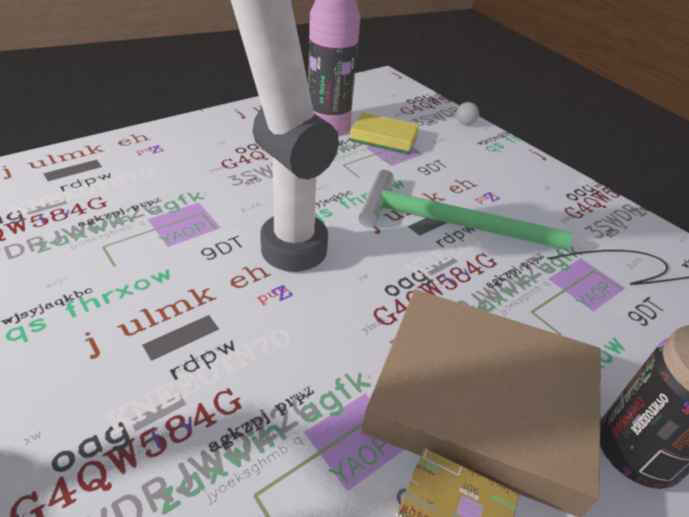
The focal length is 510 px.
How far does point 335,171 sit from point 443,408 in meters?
0.449

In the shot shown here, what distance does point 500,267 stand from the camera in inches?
26.11

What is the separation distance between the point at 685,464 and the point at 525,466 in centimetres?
13.1

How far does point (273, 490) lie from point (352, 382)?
13.0 centimetres

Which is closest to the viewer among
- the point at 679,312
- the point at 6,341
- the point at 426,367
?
the point at 426,367

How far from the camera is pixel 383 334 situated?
0.565 m

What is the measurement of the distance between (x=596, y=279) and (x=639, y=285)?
0.179 feet

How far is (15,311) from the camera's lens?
0.551 m

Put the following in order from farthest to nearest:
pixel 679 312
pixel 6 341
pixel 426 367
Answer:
pixel 679 312
pixel 6 341
pixel 426 367

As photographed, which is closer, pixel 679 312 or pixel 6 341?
pixel 6 341

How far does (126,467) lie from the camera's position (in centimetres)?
43.6

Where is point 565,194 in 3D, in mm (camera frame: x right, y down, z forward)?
(344, -100, 802)

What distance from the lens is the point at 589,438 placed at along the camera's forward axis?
44.4cm

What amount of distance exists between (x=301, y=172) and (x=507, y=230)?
0.315 meters

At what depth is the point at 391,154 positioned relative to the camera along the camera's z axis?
852mm

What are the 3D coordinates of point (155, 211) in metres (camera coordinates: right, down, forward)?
(-0.255, -0.064, 0.695)

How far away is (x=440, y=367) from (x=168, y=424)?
0.842 ft

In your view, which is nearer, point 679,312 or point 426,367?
point 426,367

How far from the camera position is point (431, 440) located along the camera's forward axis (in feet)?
1.447

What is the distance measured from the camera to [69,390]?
0.486 m

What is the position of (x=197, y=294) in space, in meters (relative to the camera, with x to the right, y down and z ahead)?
(-0.168, 0.041, 0.589)

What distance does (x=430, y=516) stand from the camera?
39.7cm
